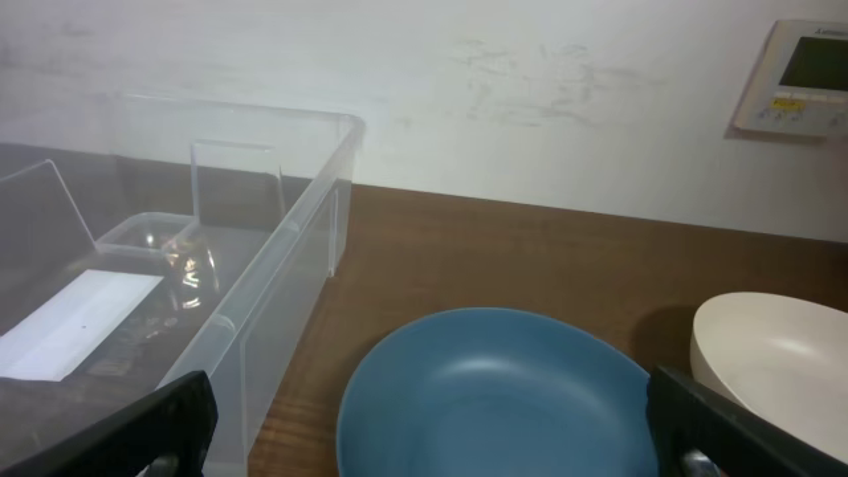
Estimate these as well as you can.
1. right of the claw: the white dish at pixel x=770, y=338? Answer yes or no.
Yes.
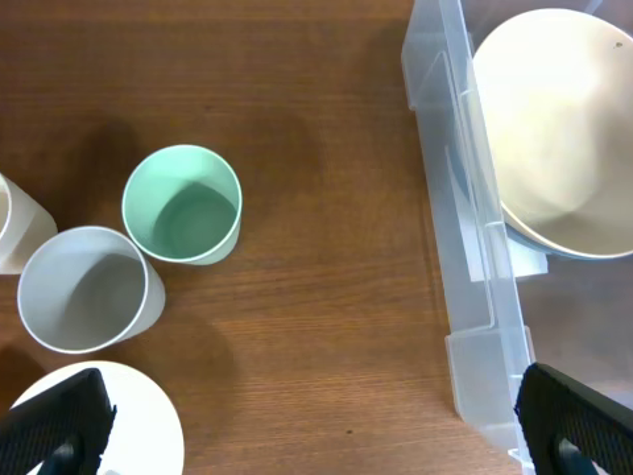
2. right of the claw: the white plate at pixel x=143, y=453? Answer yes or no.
No.
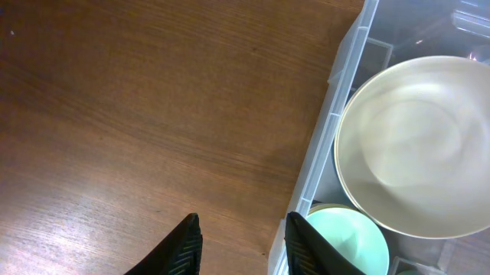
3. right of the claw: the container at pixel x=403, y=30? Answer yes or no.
Yes.
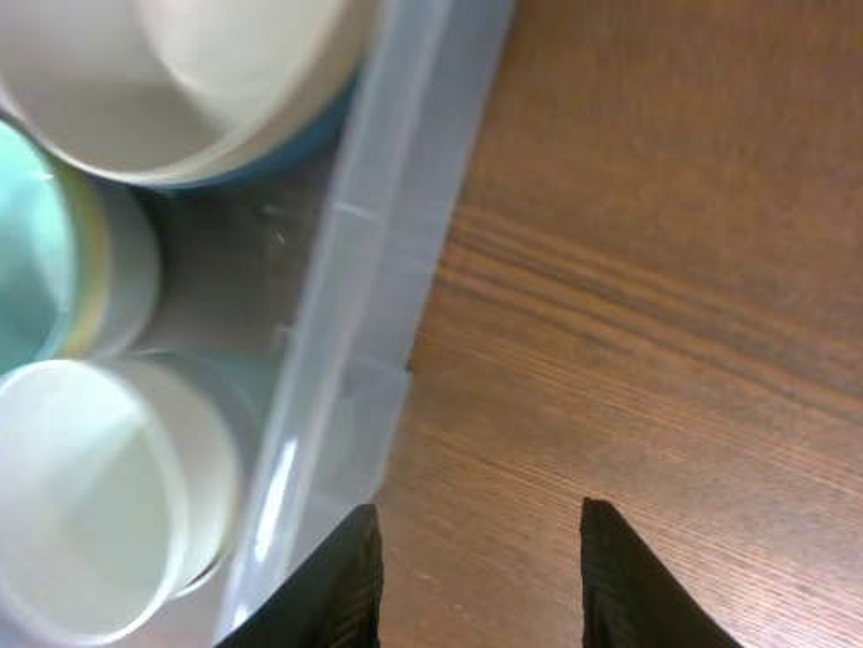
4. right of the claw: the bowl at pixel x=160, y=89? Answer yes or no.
No.
